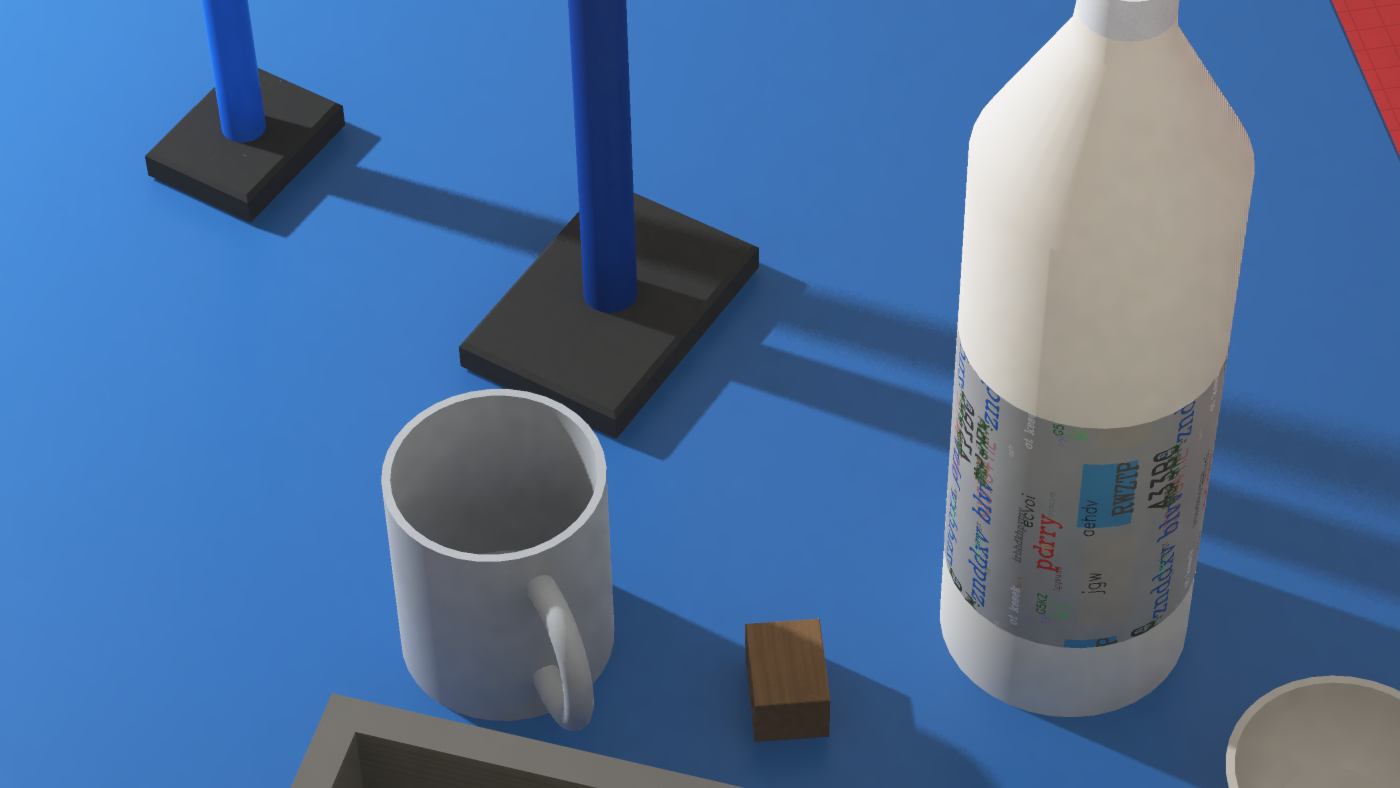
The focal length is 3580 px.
Straight-line distance, pixel (1001, 420) to the mug at (507, 604)? A rough figure will do.
0.2 meters
Quick check: how far is pixel (351, 376) from pixel (1332, 703)? A rough figure will do.
0.4 meters
Is the block at (787, 680) nearer than 3 meters to the camera or not? Yes or no?
yes
Let me know the depth of the mug at (507, 604). A rough figure will do.
1.2 meters
What's the depth to pixel (351, 376)? A rough figure will do.
1.4 meters
